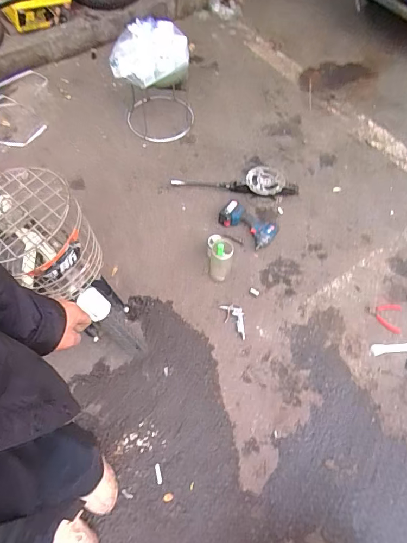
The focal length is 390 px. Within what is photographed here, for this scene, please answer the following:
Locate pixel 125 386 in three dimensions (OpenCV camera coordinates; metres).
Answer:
(-0.275, 0.408, 1.378)

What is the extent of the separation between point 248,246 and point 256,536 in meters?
1.034

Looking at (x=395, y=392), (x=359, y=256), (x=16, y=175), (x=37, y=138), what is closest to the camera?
(x=16, y=175)

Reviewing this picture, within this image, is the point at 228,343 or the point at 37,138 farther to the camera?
the point at 37,138

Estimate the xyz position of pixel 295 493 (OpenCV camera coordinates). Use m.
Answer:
(0.292, 0.702, 1.232)

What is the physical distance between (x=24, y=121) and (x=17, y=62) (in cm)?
37.5

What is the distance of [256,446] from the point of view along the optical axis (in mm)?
1297

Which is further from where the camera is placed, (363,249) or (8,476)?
(363,249)

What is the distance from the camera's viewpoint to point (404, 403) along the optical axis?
135.9 centimetres

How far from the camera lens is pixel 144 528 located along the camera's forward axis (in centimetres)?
117.7

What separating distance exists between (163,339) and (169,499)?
518 mm

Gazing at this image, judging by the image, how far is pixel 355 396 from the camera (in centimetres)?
137.2

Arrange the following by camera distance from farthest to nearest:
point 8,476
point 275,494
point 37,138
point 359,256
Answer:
1. point 37,138
2. point 359,256
3. point 275,494
4. point 8,476

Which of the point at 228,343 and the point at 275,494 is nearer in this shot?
the point at 275,494

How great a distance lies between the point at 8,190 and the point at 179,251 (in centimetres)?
86.1

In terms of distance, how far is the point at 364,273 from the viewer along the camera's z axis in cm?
161.5

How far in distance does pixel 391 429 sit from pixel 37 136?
6.521 ft

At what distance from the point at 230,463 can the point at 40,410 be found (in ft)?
3.350

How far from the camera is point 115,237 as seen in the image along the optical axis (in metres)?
1.689

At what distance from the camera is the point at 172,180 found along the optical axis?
6.062ft

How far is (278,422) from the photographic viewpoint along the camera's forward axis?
1327 mm

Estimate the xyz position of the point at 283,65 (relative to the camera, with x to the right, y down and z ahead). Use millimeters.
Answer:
(465, -1204, 2238)

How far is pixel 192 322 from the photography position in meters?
1.497
